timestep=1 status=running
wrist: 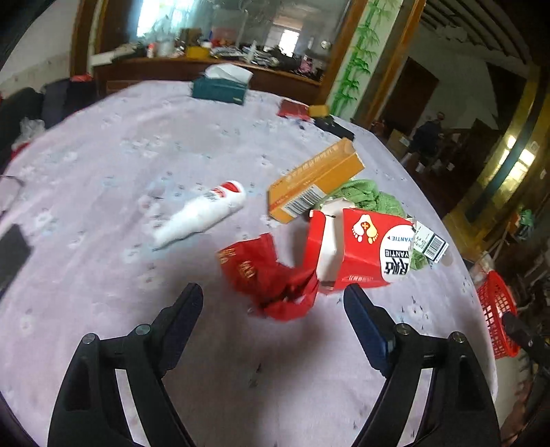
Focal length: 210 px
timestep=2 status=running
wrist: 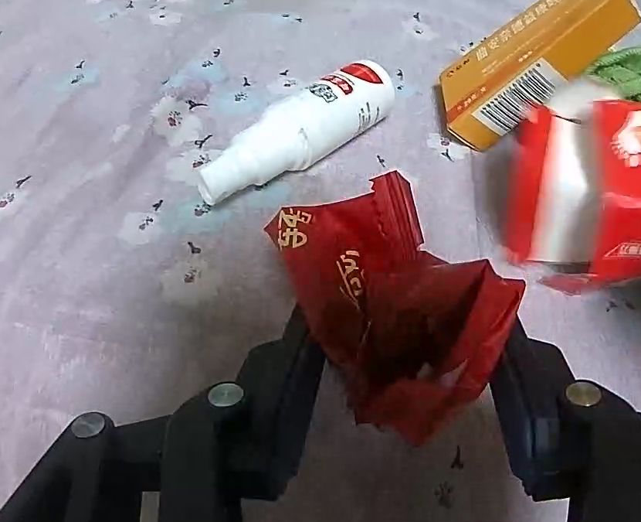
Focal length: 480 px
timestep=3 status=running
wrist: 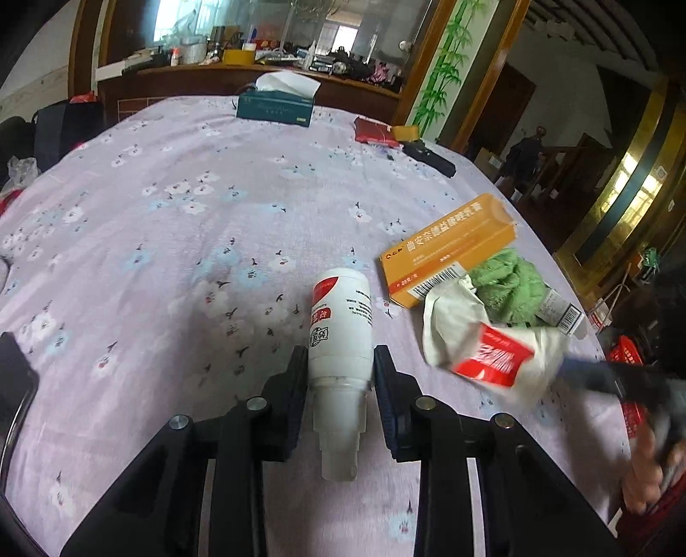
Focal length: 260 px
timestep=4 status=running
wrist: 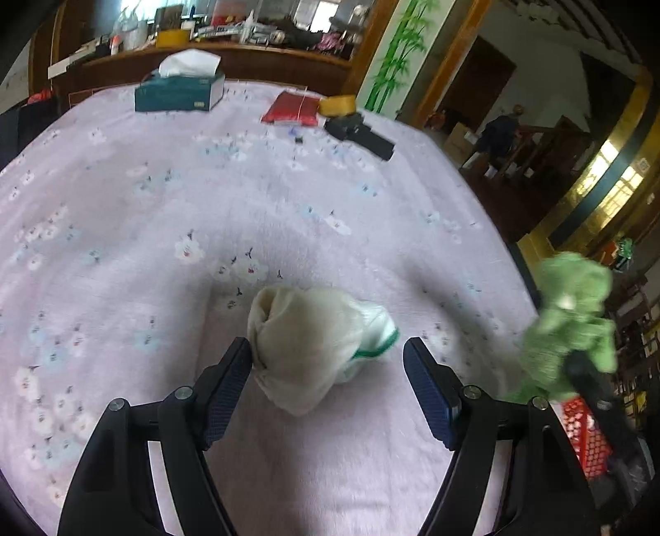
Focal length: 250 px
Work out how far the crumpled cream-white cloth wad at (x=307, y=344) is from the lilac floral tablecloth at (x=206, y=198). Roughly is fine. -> 17 cm
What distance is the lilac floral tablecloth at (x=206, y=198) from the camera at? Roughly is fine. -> 21 cm
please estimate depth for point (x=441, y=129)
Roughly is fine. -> 354 cm
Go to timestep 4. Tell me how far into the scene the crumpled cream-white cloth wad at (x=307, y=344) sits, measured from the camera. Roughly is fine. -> 11 cm
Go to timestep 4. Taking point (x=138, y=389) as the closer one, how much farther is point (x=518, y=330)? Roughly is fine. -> 12 cm
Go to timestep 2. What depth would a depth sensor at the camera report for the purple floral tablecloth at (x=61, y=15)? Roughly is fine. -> 26 cm
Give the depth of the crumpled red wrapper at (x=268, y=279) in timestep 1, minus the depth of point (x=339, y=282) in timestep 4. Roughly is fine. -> -9 cm
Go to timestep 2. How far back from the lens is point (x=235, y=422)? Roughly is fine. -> 8 cm
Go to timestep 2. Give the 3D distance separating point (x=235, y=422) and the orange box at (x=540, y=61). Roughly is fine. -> 18 cm
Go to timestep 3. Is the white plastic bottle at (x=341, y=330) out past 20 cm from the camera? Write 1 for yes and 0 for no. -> 0
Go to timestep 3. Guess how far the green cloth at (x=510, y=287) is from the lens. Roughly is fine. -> 18 cm
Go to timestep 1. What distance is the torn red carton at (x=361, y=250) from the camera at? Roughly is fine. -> 15 cm
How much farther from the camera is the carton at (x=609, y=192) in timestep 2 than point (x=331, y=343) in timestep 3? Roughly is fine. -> 3 cm
